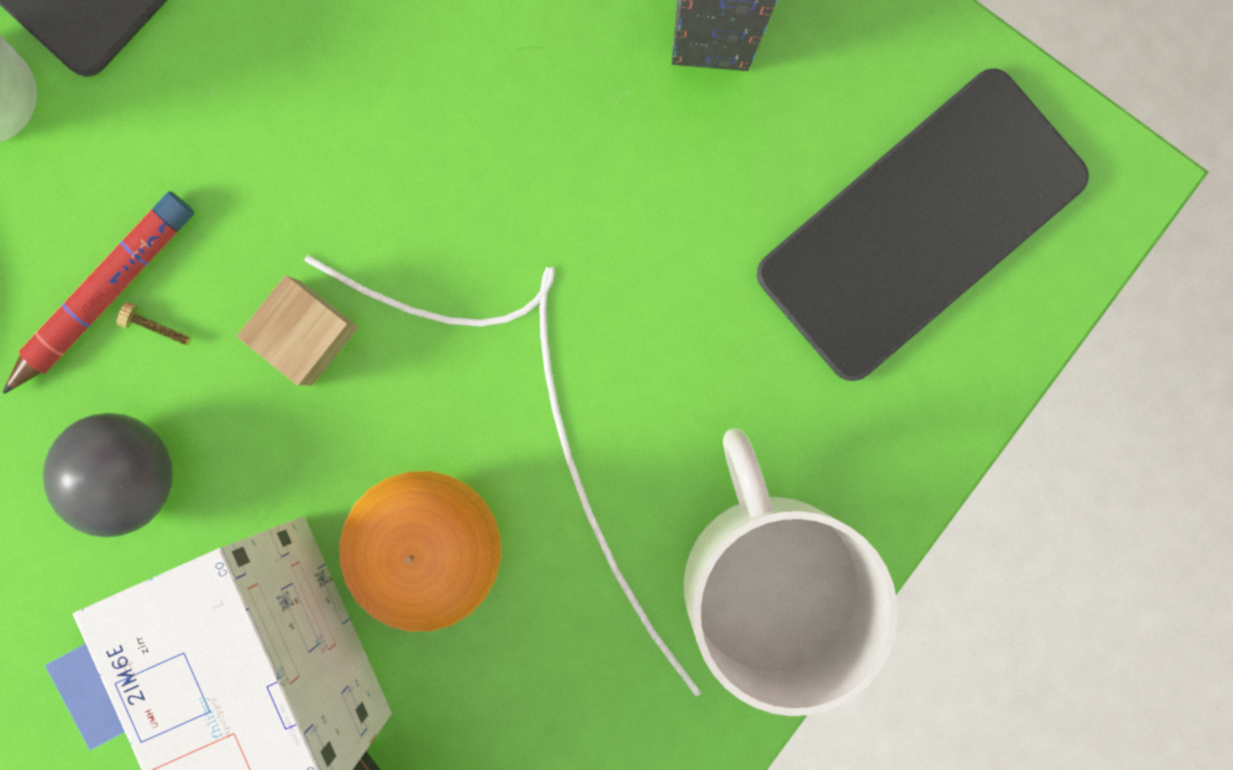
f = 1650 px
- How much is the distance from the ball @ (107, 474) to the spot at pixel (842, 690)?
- Straight line: 331mm.
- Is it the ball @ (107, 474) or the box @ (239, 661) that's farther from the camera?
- It's the ball.
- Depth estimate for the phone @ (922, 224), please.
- The depth is 771mm.
